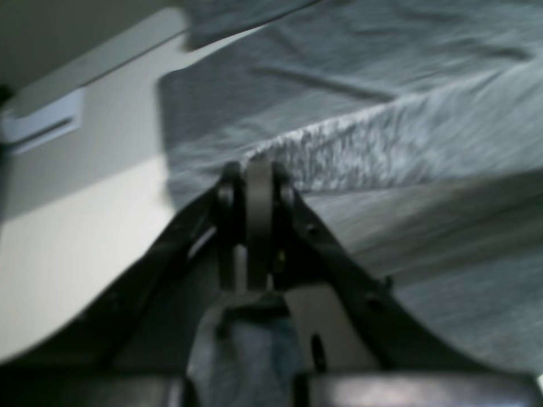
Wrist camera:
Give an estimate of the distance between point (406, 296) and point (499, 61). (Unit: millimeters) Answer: 196
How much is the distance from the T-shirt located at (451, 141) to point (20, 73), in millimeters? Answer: 568
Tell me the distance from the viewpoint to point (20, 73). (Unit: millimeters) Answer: 436
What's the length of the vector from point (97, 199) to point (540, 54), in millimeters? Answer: 430
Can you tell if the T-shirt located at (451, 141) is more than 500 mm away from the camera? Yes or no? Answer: No.
